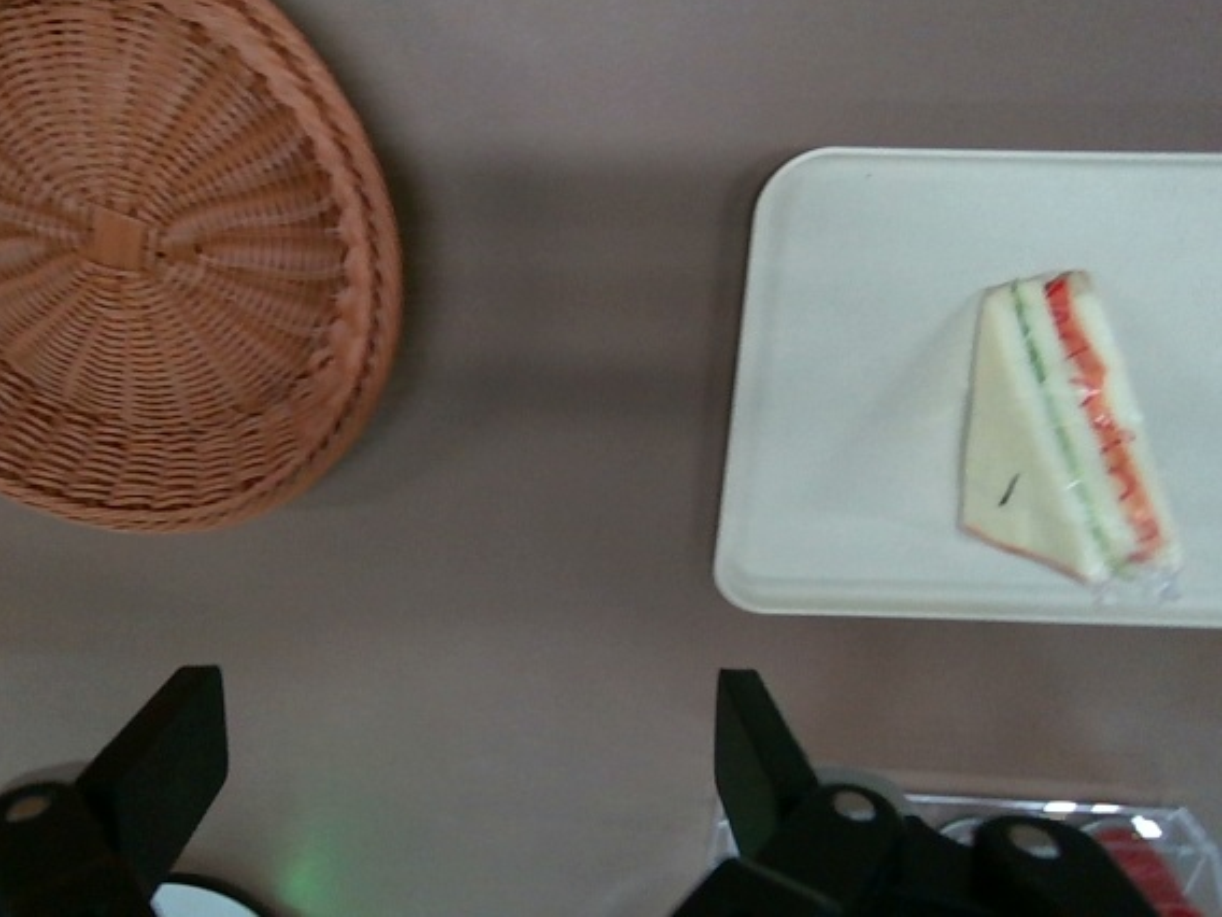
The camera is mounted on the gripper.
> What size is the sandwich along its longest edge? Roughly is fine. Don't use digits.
one hundred forty-five millimetres
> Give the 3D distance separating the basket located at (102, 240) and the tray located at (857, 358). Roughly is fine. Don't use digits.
three hundred ninety millimetres
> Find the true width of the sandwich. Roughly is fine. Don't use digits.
ninety-two millimetres
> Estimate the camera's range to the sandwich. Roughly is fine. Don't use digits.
three hundred seventy-eight millimetres
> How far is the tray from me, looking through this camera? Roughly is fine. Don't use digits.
four hundred thirty-five millimetres
